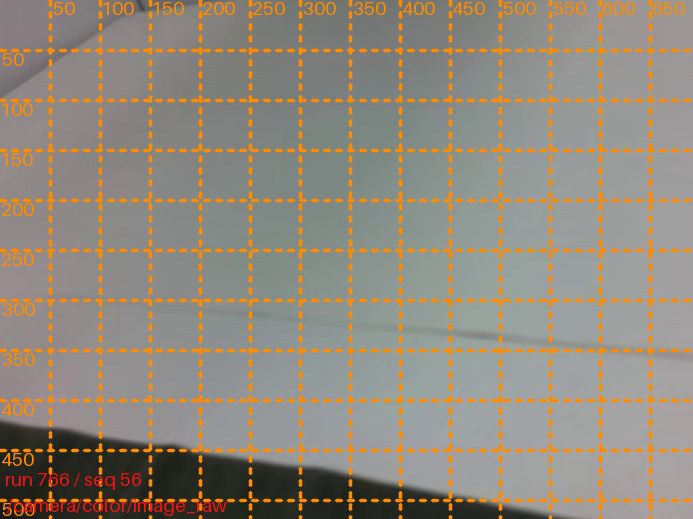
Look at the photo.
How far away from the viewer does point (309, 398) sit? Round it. 37 cm
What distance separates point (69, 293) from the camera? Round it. 51 cm
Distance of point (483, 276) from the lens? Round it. 41 cm
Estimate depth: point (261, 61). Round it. 81 cm
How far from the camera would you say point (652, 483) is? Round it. 28 cm
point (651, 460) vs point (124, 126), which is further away point (124, 126)
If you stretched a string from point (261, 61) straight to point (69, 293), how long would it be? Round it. 39 cm
